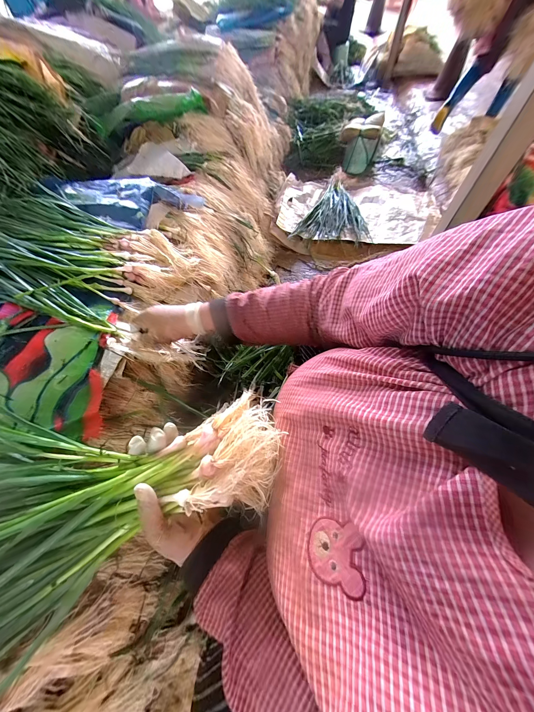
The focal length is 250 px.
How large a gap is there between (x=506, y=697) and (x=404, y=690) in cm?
5.2

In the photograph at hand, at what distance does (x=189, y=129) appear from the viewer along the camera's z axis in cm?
87.8

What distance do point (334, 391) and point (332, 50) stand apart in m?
2.629

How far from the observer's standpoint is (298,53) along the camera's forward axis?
1436mm

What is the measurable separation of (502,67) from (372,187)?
985 millimetres

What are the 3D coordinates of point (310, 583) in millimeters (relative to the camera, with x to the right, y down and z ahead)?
(36, 189, 203)

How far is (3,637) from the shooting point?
251 mm

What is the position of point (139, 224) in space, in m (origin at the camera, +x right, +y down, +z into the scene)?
(-0.335, -0.344, 0.644)

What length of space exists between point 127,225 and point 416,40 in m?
2.449

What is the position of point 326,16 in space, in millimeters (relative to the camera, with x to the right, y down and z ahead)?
(360, -2058, 1487)

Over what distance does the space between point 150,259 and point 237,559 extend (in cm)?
62.1

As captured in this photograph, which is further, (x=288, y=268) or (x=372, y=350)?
(x=288, y=268)

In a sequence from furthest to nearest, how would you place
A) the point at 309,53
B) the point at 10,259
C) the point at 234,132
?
the point at 309,53
the point at 234,132
the point at 10,259

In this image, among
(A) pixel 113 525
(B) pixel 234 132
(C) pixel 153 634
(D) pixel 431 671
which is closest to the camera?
(D) pixel 431 671

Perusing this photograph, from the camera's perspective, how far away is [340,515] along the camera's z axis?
22.3cm

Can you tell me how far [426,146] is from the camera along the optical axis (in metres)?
1.575

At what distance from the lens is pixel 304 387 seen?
0.306 metres

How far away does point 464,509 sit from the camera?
0.151 m

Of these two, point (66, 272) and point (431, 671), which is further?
point (66, 272)

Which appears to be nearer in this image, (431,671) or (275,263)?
(431,671)

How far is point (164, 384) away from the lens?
0.551 m

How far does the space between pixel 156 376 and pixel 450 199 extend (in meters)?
1.698

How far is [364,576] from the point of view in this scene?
0.623 ft
